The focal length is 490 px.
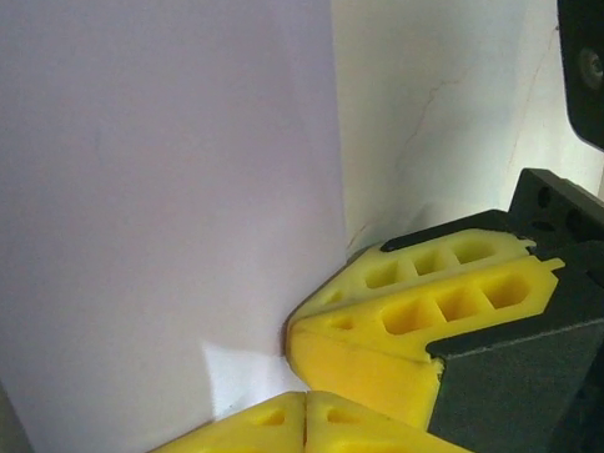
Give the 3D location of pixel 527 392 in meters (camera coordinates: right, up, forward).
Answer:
(0.048, -0.035, 0.104)

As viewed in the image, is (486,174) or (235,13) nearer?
(235,13)

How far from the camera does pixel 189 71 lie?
3.43 inches

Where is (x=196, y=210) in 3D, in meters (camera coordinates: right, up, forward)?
(-0.020, 0.003, 0.095)

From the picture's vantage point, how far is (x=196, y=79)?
8.9 cm

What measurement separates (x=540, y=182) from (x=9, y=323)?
0.475 feet

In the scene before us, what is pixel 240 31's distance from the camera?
9.4 centimetres

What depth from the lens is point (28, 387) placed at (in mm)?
76

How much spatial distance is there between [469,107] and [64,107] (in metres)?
0.16

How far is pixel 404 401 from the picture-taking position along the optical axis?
4.10 inches

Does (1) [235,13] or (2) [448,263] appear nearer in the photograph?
(1) [235,13]

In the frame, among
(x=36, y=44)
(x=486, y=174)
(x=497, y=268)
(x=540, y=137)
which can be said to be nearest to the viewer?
(x=36, y=44)

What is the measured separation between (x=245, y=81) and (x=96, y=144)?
34mm

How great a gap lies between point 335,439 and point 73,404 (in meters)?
0.05

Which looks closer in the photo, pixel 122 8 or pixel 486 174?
pixel 122 8

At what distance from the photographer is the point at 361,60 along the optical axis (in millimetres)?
128

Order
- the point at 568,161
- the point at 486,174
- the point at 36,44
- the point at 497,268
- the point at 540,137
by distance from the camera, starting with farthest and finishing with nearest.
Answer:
1. the point at 568,161
2. the point at 540,137
3. the point at 486,174
4. the point at 497,268
5. the point at 36,44

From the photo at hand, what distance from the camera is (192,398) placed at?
0.10m

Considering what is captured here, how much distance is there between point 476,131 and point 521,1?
6.2 cm

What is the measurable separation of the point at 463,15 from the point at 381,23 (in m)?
0.05

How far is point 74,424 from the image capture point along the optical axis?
8.3 centimetres

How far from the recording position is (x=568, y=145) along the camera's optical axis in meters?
0.35

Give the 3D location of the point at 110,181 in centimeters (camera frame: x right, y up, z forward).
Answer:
(-3.1, 0.7, 8.0)
